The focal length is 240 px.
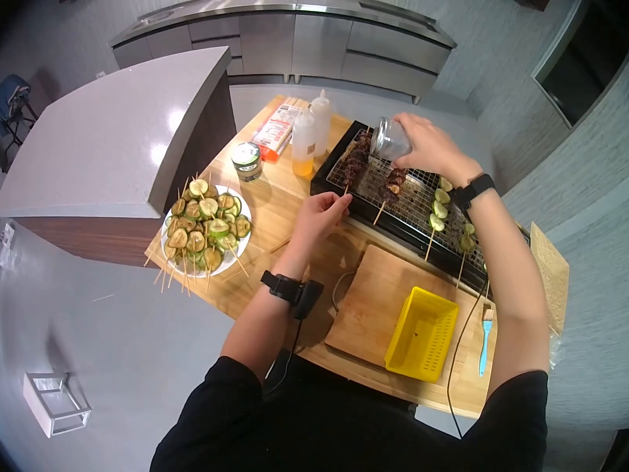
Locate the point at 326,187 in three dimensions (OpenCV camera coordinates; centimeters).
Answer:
(2.4, -9.8, 48.4)

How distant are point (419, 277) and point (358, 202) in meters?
0.211

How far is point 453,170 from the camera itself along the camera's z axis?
31.5 cm

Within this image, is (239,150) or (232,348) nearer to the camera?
(232,348)

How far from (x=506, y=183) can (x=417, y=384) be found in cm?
197.6

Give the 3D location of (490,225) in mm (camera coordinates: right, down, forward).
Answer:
(247, -17, 273)

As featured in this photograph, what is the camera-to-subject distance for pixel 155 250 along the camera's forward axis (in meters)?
0.467

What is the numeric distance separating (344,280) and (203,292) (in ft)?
0.935

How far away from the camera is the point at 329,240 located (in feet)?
1.662

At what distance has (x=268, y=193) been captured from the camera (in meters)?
0.537

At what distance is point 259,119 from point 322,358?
2.056ft

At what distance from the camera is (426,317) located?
1.446 ft

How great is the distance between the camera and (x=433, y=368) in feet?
1.216

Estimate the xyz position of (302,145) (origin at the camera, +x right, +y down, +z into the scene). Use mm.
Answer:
(-23, -182, 462)

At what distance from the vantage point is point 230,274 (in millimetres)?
462

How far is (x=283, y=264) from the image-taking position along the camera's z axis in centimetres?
39.5

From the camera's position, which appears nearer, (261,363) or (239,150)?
(261,363)

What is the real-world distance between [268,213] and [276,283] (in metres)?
0.186

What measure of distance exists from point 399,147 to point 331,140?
0.819 ft

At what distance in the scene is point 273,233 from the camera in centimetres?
50.2
